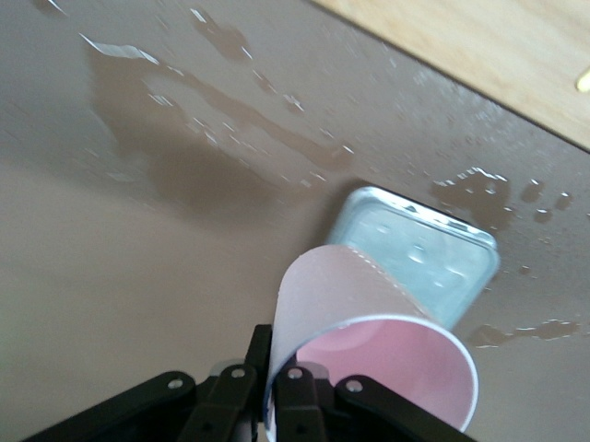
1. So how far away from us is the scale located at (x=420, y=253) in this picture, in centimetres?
31
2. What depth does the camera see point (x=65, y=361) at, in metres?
0.41
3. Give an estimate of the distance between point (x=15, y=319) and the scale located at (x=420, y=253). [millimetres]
424
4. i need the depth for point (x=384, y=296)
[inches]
5
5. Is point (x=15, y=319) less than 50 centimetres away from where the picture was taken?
Yes
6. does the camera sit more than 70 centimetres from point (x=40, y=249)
No
